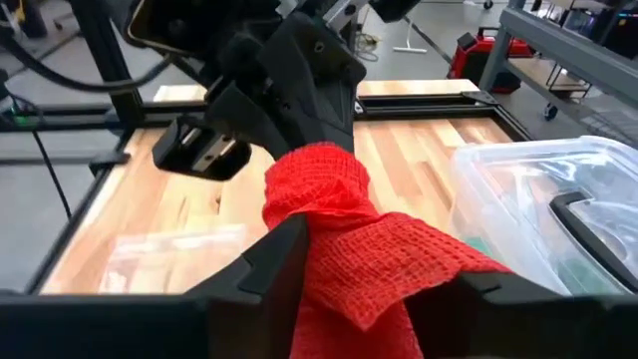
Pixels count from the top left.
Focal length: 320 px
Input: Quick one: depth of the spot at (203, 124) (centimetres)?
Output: ~19.8 centimetres
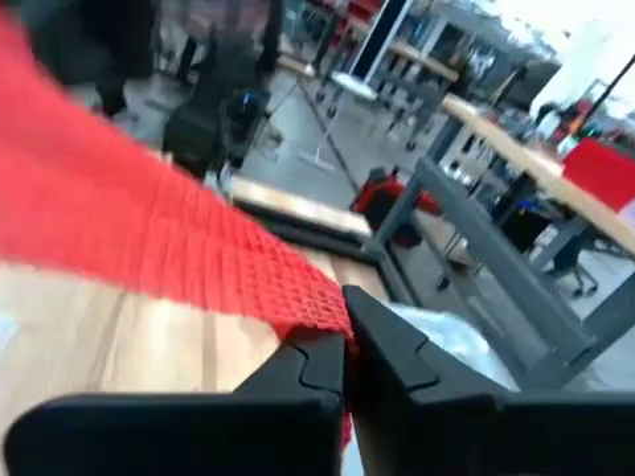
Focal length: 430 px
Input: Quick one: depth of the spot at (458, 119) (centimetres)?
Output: ~193.9 centimetres
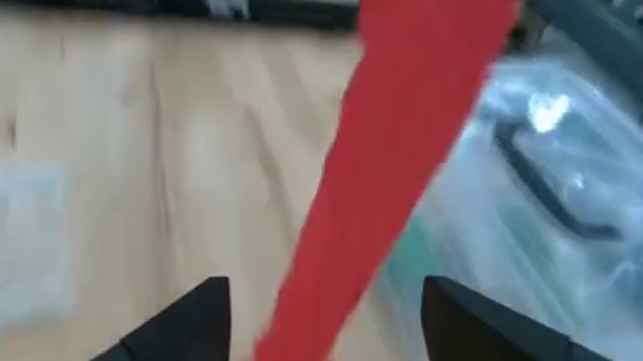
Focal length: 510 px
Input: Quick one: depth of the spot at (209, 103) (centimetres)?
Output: ~53.9 centimetres
